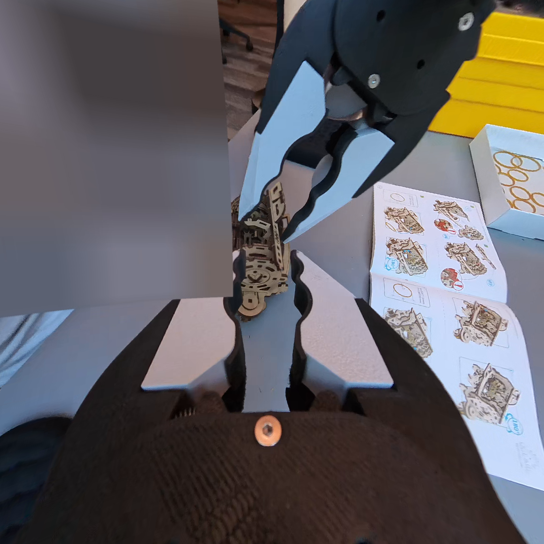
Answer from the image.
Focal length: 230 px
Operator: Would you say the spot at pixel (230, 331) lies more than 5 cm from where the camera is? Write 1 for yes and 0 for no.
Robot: 1
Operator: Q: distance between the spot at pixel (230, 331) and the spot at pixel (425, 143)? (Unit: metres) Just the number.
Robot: 0.462
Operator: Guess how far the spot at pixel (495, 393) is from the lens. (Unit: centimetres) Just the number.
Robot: 19.6
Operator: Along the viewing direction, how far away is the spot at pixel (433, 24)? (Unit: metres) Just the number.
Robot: 0.106
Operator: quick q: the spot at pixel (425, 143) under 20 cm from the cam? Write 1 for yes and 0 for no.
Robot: 0
